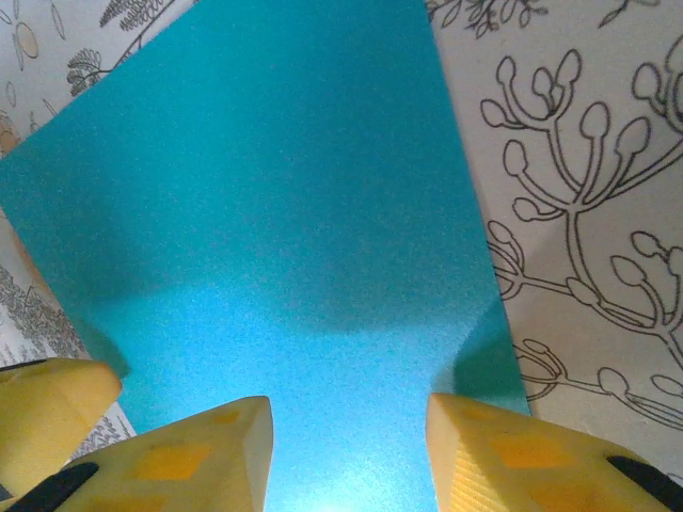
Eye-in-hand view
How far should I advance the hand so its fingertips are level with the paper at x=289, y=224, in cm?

1.9 cm.

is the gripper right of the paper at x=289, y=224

Yes.

